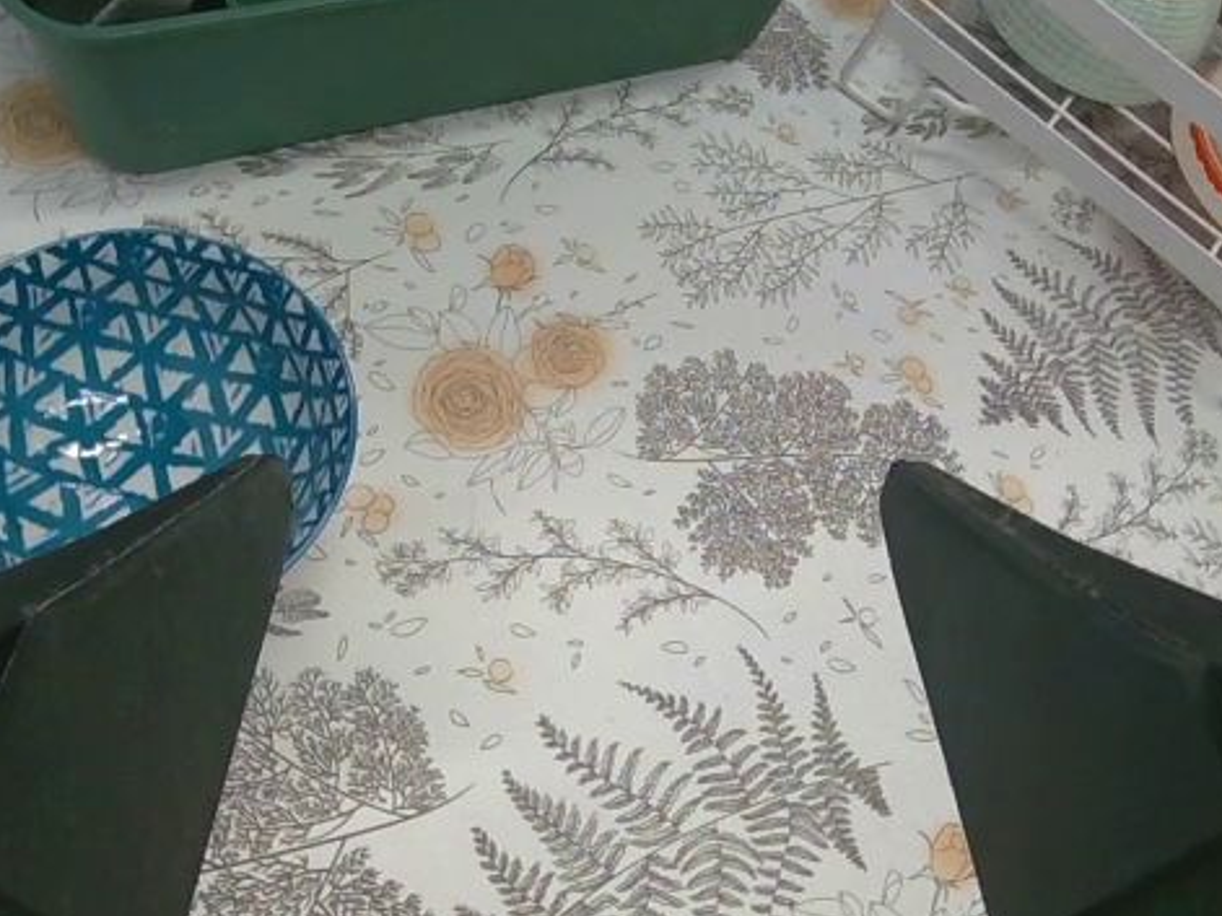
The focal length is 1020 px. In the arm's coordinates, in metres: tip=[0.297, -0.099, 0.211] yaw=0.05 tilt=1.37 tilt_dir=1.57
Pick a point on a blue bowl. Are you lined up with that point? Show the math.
Blue bowl: at (115, 364)
Spot straight below the gripper: (431, 700)
Gap right in the image ≈ -0.108 m
Gap up in the image ≈ 0.090 m
Image right, in the arm's axes = (cos(yaw), sin(yaw)) = (cos(0.05), sin(0.05)) = (0.999, 0.050)
Image up, in the arm's axes = (-sin(yaw), cos(yaw)) = (-0.050, 0.999)
Move = gap right × image right + gap up × image up = -0.108 × (0.999, 0.050) + 0.090 × (-0.050, 0.999) = (-0.112, 0.085) m
Target = tip + move = (0.297, -0.099) + (-0.112, 0.085) = (0.185, -0.014) m
Length of the move = √((-0.112)² + 0.085²) = 0.141 m
Lined up (within 0.02 m)? 0.141 ≥ 0.02, so no
